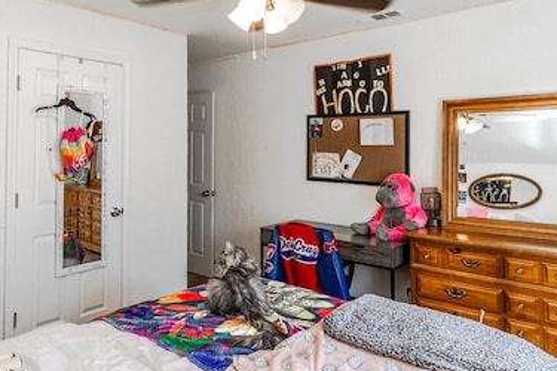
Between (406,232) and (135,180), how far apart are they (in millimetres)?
2052

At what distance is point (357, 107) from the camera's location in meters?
3.87

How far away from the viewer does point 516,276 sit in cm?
283

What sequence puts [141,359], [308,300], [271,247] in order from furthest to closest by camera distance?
[271,247]
[308,300]
[141,359]

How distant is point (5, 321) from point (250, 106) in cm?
289

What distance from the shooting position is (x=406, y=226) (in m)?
3.36

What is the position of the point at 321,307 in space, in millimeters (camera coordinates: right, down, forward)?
(194, 581, 2170)

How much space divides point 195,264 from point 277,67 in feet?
7.82

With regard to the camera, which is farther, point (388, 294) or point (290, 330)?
point (388, 294)

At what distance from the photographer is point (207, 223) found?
4.99 meters

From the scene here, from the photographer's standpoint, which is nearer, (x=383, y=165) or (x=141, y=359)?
(x=141, y=359)

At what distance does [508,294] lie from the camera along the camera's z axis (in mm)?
2843

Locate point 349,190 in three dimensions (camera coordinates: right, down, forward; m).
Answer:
(0.58, 0.05, 3.92)

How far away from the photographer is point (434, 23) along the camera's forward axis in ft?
11.6

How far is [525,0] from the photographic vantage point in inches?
125

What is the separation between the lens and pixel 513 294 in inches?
111

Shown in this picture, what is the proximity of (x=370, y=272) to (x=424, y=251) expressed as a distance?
80 centimetres

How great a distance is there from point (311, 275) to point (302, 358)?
5.02ft

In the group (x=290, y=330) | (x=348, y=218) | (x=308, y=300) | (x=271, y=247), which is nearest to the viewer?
(x=290, y=330)

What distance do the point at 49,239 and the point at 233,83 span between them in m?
2.49

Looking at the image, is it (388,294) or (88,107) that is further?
(388,294)

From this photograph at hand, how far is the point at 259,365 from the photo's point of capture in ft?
5.02

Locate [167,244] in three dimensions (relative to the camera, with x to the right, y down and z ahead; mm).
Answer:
(-962, 504, 3765)
